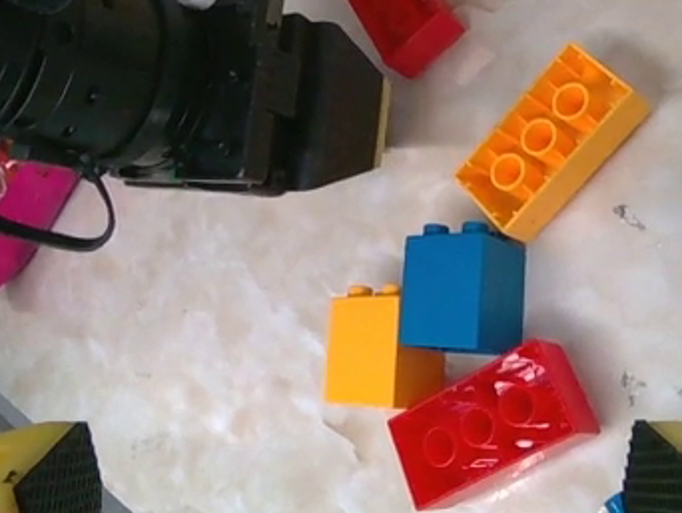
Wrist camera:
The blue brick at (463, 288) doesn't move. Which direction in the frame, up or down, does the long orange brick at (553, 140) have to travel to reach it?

down

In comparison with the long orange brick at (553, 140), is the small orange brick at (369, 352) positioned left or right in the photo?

left

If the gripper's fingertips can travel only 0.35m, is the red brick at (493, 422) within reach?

yep

